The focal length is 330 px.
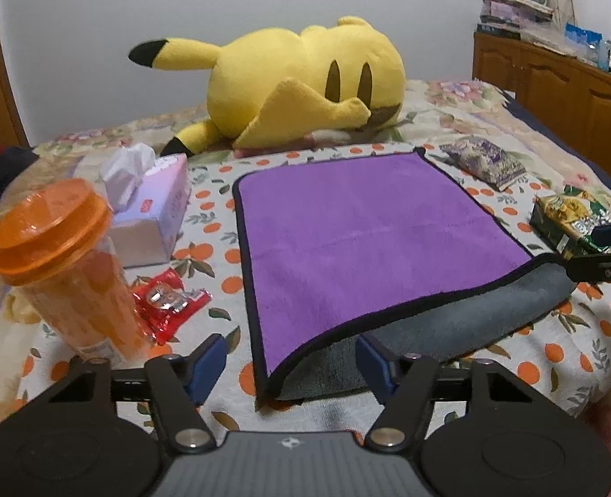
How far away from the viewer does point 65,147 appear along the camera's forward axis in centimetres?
63.5

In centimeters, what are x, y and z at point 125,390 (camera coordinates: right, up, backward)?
(-5.3, -4.2, -8.1)

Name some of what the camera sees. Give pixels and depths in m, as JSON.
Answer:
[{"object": "orange cup", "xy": [66, 276], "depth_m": 0.140}, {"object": "towel", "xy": [359, 240], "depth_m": 0.323}, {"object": "orange-dotted cloth", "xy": [218, 240], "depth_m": 0.337}]

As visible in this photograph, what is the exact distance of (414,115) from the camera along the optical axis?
2.202 feet

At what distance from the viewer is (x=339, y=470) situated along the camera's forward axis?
0.161 feet

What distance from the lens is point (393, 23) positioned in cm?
139.8

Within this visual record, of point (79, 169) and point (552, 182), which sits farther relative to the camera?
point (79, 169)

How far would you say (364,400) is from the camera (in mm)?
198

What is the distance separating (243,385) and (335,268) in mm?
131

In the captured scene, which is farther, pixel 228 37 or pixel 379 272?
pixel 228 37

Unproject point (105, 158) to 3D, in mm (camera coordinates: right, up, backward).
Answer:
(-431, 201, -607)

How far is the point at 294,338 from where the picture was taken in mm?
234

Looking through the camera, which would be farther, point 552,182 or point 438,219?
point 552,182

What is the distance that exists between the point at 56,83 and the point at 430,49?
1999mm

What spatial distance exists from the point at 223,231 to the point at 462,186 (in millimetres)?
327

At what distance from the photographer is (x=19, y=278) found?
0.123 meters

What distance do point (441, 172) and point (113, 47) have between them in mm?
1580

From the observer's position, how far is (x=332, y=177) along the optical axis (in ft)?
1.420
